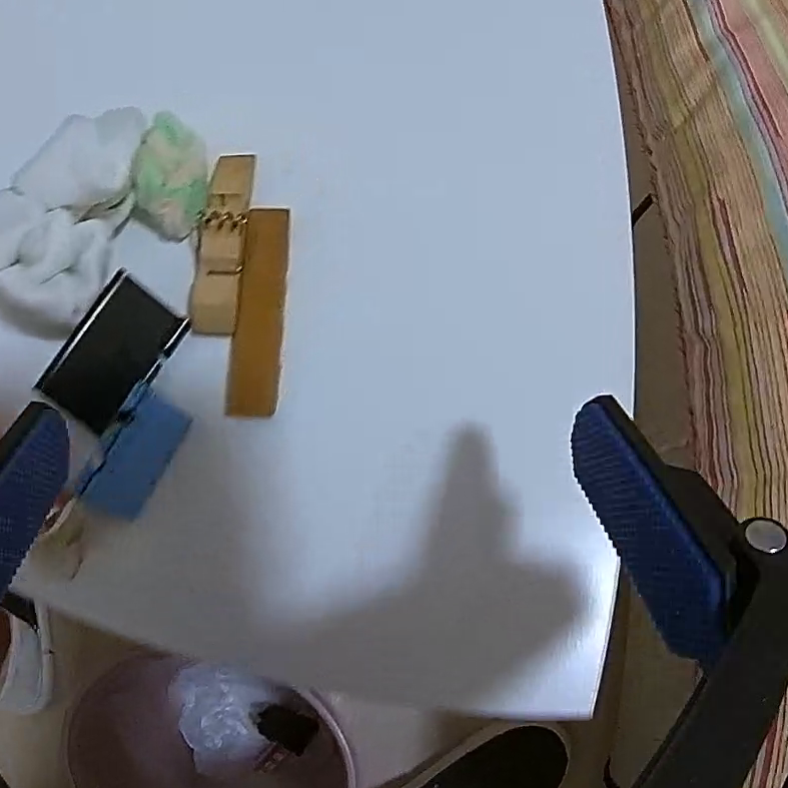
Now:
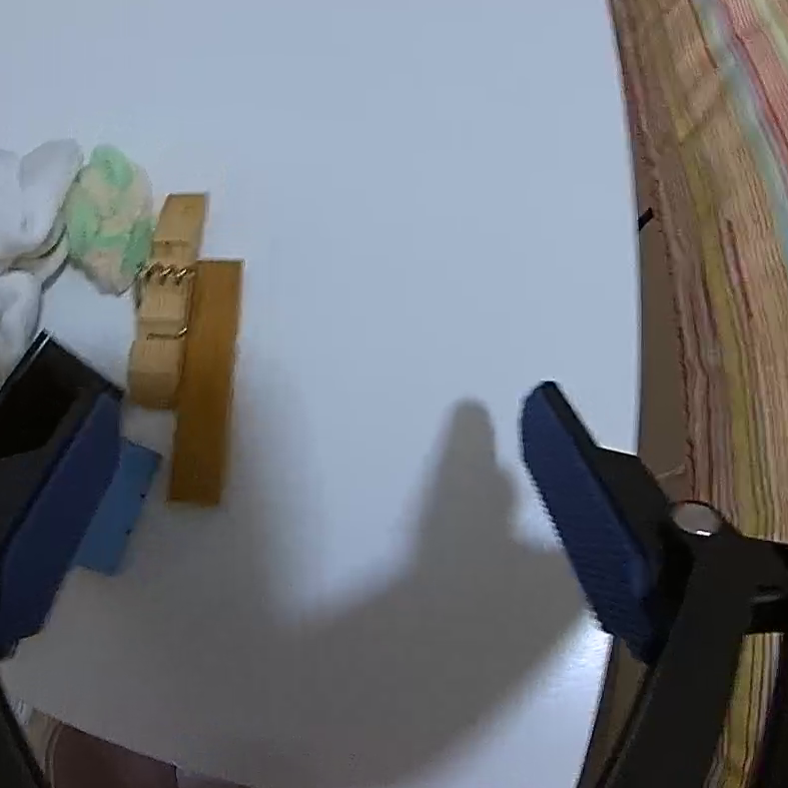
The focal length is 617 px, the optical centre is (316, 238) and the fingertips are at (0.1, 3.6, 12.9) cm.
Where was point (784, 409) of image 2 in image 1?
[777, 372]
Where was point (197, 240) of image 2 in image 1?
[248, 193]
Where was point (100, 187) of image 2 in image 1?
[164, 147]
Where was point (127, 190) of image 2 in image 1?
[187, 150]
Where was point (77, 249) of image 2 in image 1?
[144, 200]
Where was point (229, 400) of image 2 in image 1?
[281, 327]
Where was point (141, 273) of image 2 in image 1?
[201, 220]
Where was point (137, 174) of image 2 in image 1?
[195, 137]
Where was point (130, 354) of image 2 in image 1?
[192, 290]
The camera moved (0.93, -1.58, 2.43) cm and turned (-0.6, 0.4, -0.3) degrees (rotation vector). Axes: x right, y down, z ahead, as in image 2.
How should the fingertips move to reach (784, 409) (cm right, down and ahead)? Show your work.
In image 1: (777, 372)
Lens distortion: too large to triangulate
Estimated depth: about 23.4 cm
Right of the camera: about 23.5 cm
Down from the camera: about 8.5 cm
From the fingertips = (right, down, depth) - fingertips = (23.5, 8.5, 23.4) - (0.1, 3.6, 12.9) = (23.4, 4.9, 10.5) cm
Between the fingers? no
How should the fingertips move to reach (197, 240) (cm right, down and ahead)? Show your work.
In image 1: (248, 193)
Lens distortion: small
Without the rotation = (248, 193) rotated by (0.6, -0.4, 0.3) degrees = (244, 186)
Shift in y = 186 - 240 = -54 px
Pixels from centre = 186 - 238 = -52 px
Depth = (focal length * move down - pixels from centre * move ahead) / shift = (617 * (-1.58) - (-52) * 2.43) / (-54) = (-974.86 - (-126.36)) / (-54) = -848.5 / (-54) = 15.7 cm
Right of the camera = (x - centre x) * depth / focal length = (197 - 316) * 15.7 / 617 = -3.0 cm
Down from the camera = (y - centre y) * depth / focal length = (240 - 238) * 15.7 / 617 = 0.1 cm
From the fingertips = (right, down, depth) - fingertips = (-3.0, 0.1, 15.7) - (0.1, 3.6, 12.9) = (-3.1, -3.5, 2.8) cm
Between the fingers? no
